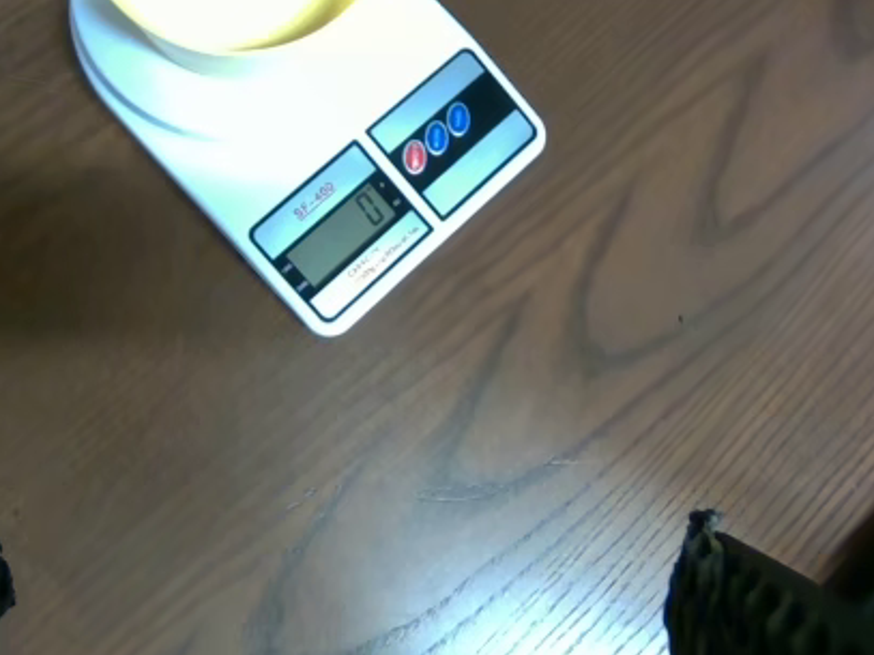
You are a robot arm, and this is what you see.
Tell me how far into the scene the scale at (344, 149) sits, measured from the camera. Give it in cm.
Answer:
32.2 cm.
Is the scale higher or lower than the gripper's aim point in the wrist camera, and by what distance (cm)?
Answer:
Up by 0.2 cm.
